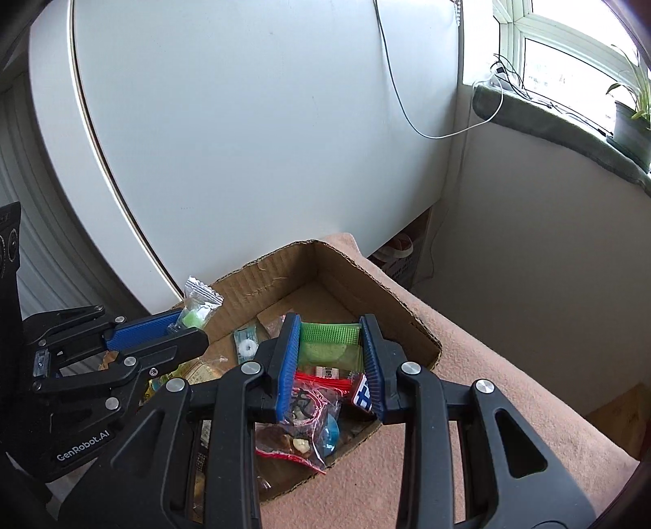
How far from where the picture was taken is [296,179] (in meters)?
0.278

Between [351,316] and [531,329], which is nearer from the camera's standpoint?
[351,316]

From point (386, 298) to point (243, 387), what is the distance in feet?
0.479

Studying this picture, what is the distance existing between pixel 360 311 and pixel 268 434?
5.71 inches

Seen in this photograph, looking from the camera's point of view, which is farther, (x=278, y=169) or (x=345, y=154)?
(x=345, y=154)

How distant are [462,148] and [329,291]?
49.5 centimetres

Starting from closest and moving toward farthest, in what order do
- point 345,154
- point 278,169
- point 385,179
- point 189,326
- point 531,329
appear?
point 189,326 → point 278,169 → point 345,154 → point 385,179 → point 531,329

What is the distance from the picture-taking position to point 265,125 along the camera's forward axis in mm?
215

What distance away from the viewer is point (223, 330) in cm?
23.3

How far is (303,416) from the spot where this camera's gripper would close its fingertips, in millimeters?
63

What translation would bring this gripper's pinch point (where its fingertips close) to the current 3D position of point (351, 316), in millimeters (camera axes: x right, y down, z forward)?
(23, 22, 116)

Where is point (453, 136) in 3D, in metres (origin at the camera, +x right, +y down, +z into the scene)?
(0.304, -0.290, 0.496)

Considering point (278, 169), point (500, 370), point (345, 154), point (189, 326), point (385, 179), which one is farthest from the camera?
point (385, 179)

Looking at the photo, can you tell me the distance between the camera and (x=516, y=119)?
34.7cm

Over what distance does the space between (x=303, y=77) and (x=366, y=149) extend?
0.496 feet

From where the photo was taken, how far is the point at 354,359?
0.368 feet

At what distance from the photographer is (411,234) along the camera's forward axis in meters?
0.707

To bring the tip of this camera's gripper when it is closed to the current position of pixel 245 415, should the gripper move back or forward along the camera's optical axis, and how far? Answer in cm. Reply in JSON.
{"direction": "back", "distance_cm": 7.2}

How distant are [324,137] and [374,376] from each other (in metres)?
0.265

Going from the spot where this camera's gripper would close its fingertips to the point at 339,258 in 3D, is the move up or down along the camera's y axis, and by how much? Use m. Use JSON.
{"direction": "up", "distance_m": 0.035}

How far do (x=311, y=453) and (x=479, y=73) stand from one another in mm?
768

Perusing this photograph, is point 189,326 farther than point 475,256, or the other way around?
point 475,256

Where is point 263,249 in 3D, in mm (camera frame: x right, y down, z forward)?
(-76, -10, 297)

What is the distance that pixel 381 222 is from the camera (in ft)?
1.526

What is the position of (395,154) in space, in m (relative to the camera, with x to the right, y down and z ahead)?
(0.115, -0.172, 0.384)

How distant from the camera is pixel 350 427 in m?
0.167

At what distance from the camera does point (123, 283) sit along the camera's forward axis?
17.5cm
